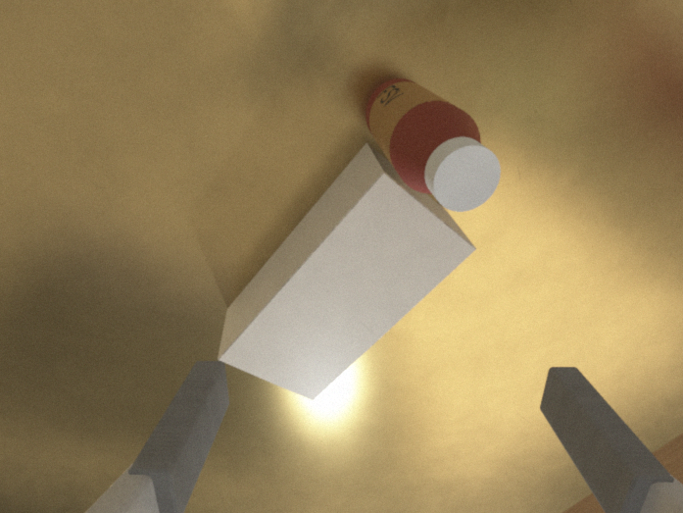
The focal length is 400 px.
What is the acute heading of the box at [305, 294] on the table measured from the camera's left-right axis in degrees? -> 50 deg
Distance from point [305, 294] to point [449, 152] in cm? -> 15 cm
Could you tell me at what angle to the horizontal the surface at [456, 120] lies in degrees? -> 69 deg
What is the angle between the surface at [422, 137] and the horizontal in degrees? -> 69 deg
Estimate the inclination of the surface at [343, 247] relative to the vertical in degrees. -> 90 deg
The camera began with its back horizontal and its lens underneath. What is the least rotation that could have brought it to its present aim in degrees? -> 32 deg
